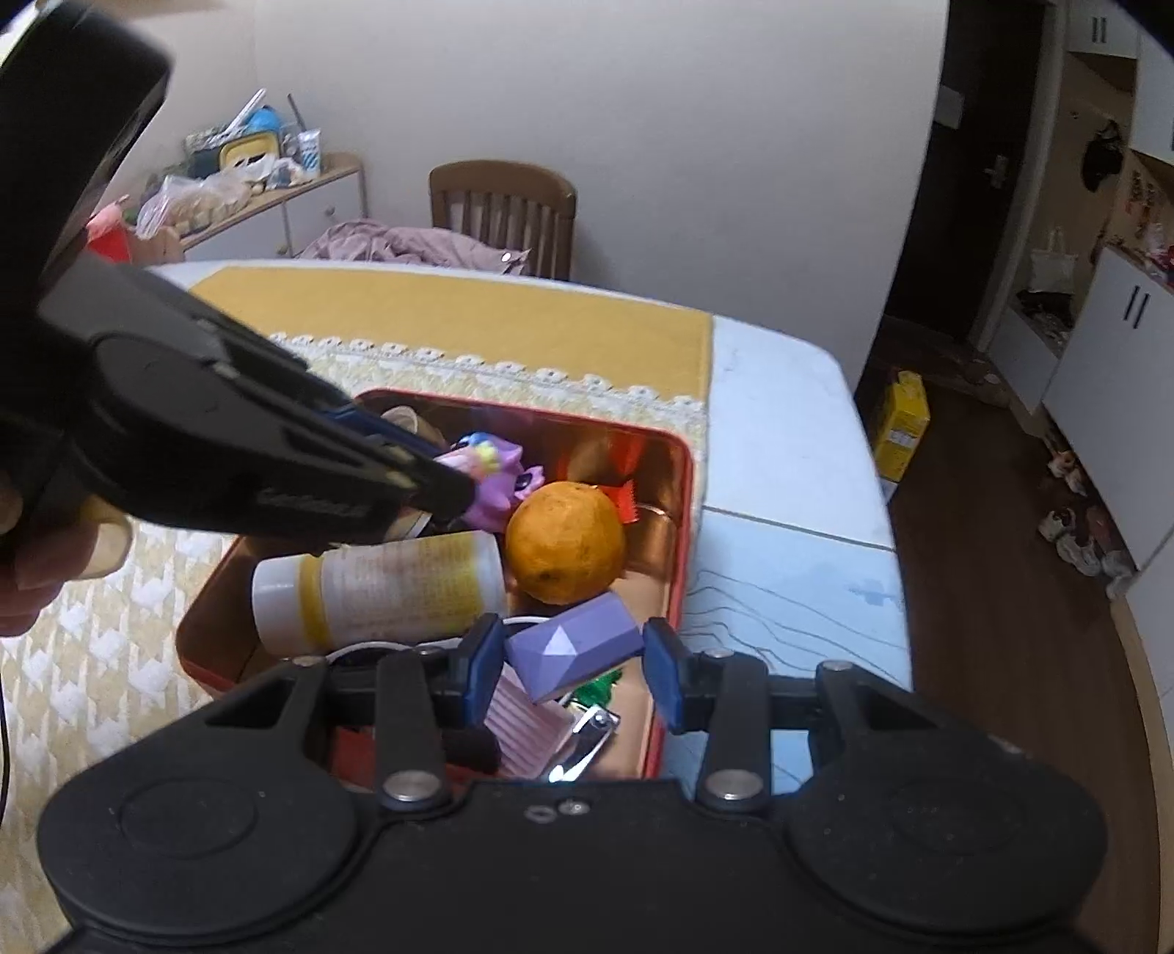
Q: Suppose a hand passes sideways just in front of the lens, blocking the white lid at (279, 617) later than the purple block at (564, 650). From which side, left or right, did it enter?
A: right
Q: To find the purple block at (564, 650) in the image after spotting the white lid at (279, 617), should I look right or left?
A: right
